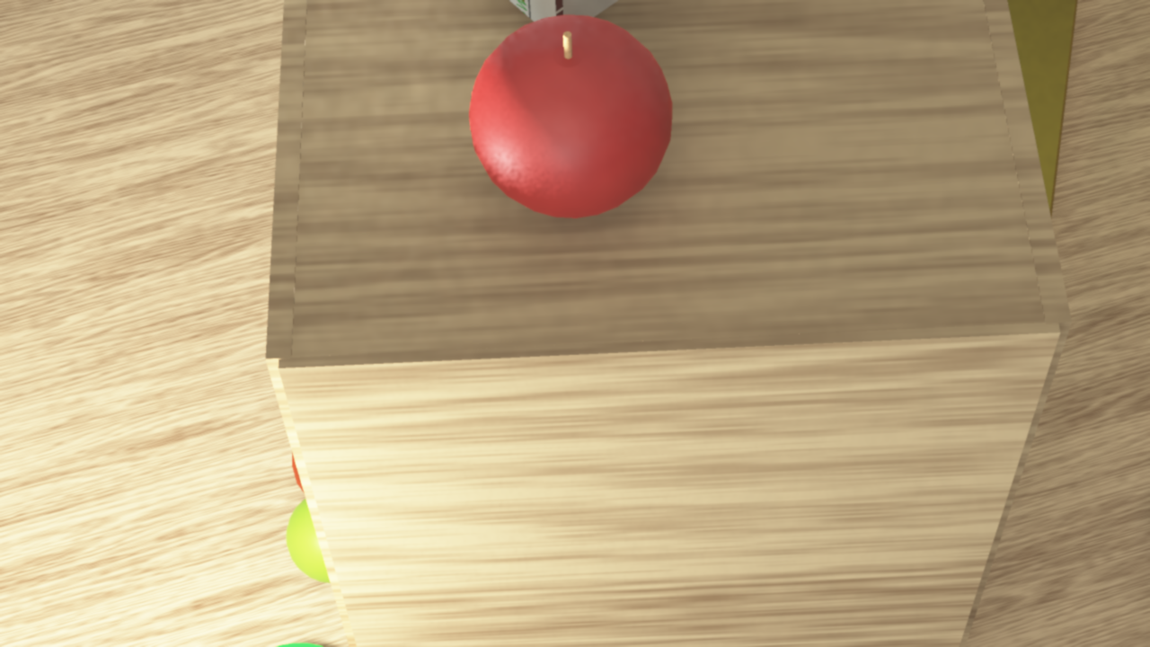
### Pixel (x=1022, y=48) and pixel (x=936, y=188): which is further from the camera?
Pixel (x=1022, y=48).

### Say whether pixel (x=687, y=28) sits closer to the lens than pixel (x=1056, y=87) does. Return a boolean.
True

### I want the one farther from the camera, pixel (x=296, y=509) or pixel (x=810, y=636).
Pixel (x=296, y=509).

